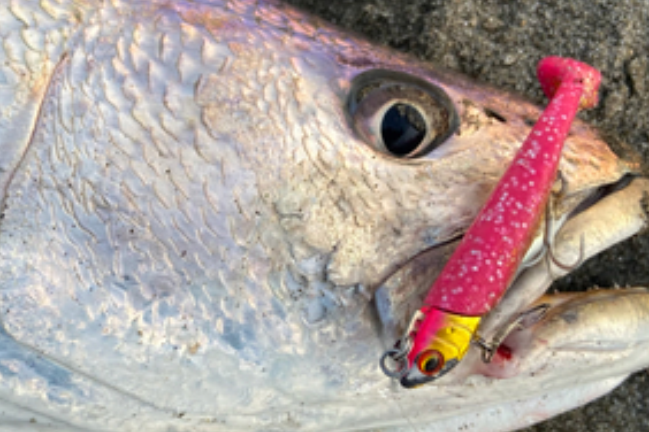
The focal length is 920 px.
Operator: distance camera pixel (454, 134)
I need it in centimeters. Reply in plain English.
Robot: Around 25.1 cm.
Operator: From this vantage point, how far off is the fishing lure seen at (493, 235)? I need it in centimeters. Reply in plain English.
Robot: Roughly 22.6 cm from the viewpoint.
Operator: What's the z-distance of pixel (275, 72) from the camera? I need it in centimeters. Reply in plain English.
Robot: Somewhere near 25.0 cm.
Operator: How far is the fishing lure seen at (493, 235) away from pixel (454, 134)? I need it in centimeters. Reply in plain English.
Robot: That's roughly 3.7 cm.
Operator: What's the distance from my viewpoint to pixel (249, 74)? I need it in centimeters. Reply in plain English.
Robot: Looks like 24.9 cm.
